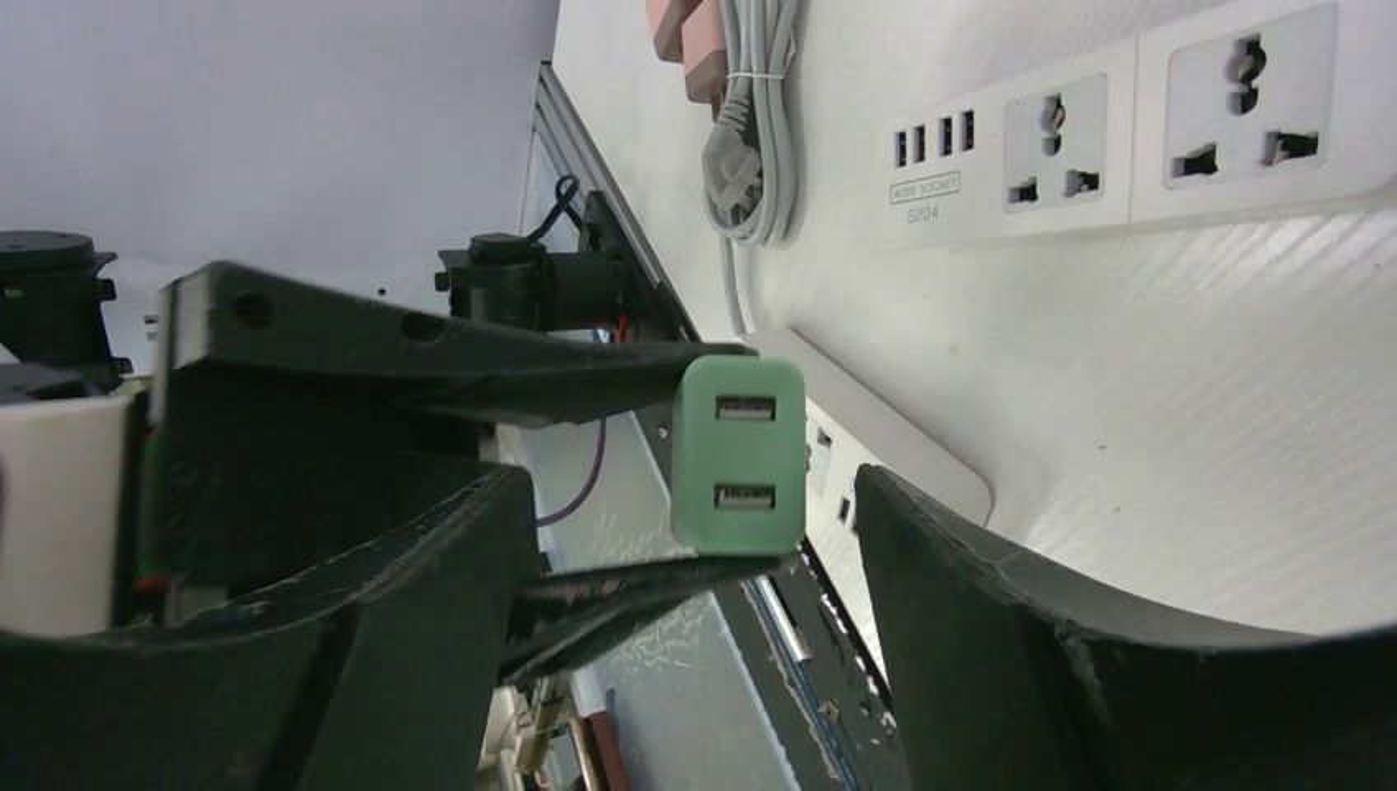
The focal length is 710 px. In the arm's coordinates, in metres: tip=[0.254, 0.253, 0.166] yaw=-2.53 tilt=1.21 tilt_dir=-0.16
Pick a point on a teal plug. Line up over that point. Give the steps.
Teal plug: at (740, 402)
Going straight down, the gripper lands at: (687, 478)
Offset right in the picture ~ 0.006 m
Offset up in the picture ~ 0.016 m
Picture right, in the arm's axes = (cos(yaw), sin(yaw)) = (cos(-2.53), sin(-2.53)) = (-0.819, -0.574)
Picture up, in the arm's axes = (-sin(yaw), cos(yaw)) = (0.574, -0.819)
Move = offset right * picture right + offset up * picture up = 0.006 * (-0.819, -0.574) + 0.016 * (0.574, -0.819) = (0.004, -0.017) m
Goal = tip + move = (0.254, 0.253) + (0.004, -0.017) = (0.258, 0.236) m
Distance to move = sqrt(0.004**2 + (-0.017)**2) = 0.017 m
Lined up already (within 0.02 m)? 0.017 < 0.02, so yes
